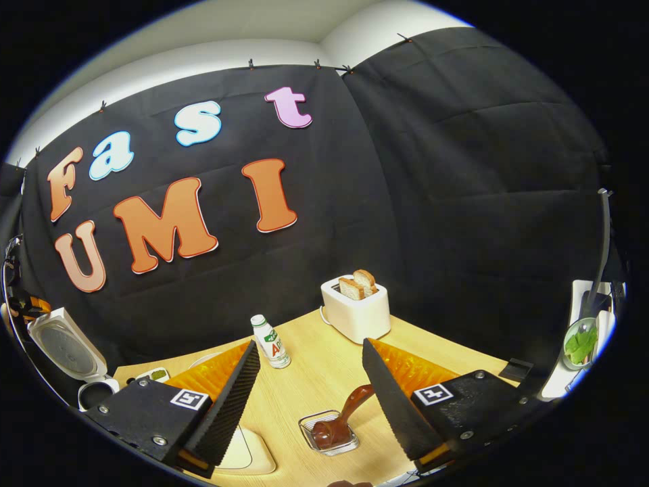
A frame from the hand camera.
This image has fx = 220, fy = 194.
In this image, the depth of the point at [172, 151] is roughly 59.0 cm.
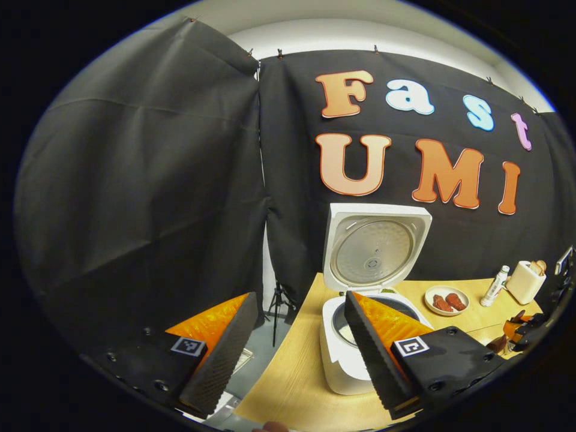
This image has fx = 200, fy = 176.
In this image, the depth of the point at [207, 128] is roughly 55.9 cm.
